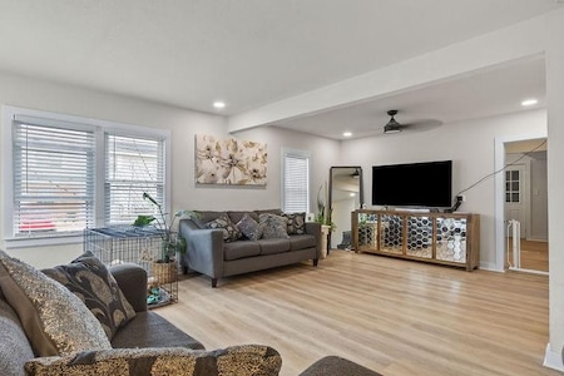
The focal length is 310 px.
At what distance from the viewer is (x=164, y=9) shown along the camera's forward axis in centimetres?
200

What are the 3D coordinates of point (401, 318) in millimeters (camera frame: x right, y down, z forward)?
(1024, 1157, 2851)

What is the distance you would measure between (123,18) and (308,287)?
3.20 meters

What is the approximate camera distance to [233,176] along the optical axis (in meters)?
4.85

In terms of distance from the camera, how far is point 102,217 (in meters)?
3.49

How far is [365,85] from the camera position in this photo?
10.6 feet

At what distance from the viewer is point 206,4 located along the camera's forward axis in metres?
1.98

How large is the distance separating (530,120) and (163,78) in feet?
16.0

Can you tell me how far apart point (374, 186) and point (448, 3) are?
4210 millimetres

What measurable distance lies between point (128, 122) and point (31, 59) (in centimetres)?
121

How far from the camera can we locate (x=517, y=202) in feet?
25.6

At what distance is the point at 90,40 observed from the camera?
7.65 ft

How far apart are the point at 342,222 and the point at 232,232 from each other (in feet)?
10.3

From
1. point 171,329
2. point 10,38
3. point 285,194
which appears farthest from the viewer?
point 285,194

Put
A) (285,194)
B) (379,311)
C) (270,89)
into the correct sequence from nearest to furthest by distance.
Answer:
(379,311) → (270,89) → (285,194)

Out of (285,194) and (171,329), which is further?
(285,194)

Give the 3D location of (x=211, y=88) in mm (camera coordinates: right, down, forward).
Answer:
(-825, -1120, 3497)

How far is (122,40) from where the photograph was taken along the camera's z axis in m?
2.36

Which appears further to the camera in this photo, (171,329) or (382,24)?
(382,24)

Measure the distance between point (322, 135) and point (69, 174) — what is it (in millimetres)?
4513

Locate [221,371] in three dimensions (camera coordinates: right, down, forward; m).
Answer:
(-0.12, 0.36, 0.59)

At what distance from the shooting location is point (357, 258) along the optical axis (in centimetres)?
550

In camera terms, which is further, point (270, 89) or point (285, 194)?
point (285, 194)
